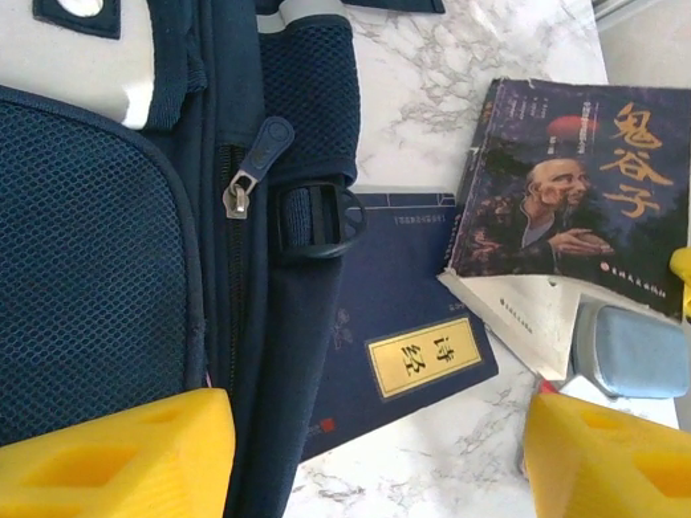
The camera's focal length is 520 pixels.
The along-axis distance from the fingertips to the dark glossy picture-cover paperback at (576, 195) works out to 10.1 in.
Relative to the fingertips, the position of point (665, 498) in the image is lower.
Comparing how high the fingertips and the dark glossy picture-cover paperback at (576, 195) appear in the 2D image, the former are lower.
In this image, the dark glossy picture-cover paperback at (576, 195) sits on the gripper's right.
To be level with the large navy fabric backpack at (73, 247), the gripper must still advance 2.5 in.
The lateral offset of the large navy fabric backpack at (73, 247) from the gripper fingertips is 3.6 in to the left.
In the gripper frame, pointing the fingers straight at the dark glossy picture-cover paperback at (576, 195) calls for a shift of 5.1 in to the right and 2.4 in down.
